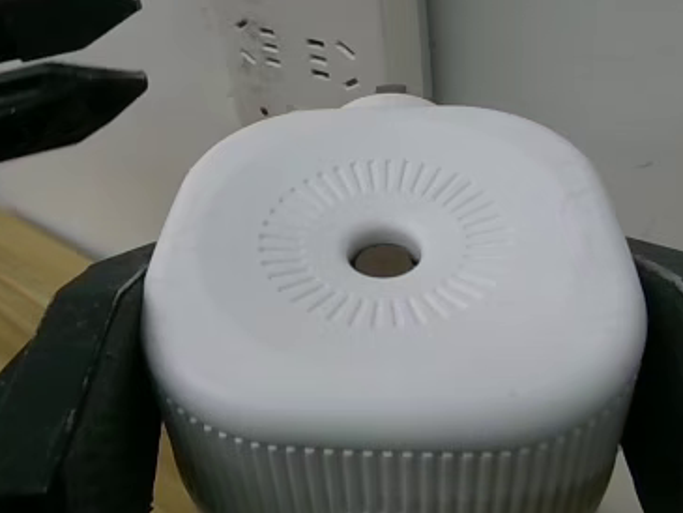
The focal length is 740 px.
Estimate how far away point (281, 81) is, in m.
0.31
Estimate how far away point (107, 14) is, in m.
0.27
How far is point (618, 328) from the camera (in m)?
0.07
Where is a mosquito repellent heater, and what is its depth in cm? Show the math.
Pixel: (392, 336)
Edges: (148, 366), (639, 366)
Apparent size = 639 - 148 = 491 px
Actual size ≈ 4.9 cm
Distance = focal length · actual size / apparent size = 740 · 4.9 / 491 = 7.4 cm
